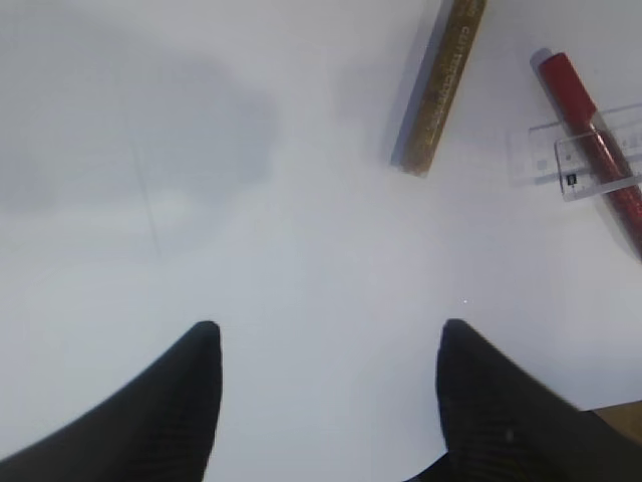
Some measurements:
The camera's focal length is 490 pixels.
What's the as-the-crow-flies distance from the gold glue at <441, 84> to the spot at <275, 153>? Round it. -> approx 0.08 metres
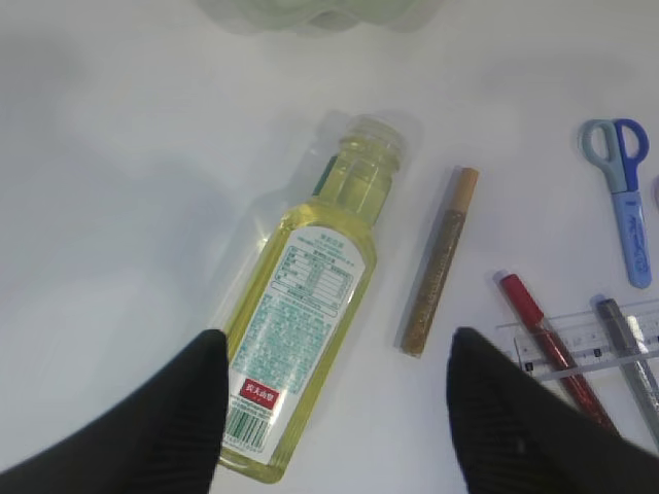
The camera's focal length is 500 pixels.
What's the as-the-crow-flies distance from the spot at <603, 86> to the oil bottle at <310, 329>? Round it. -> approx 0.29 metres
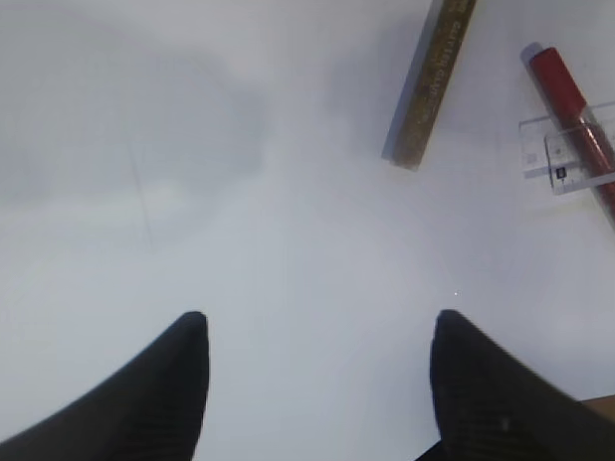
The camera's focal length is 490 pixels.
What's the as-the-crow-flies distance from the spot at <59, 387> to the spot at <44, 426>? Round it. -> approx 0.20 metres
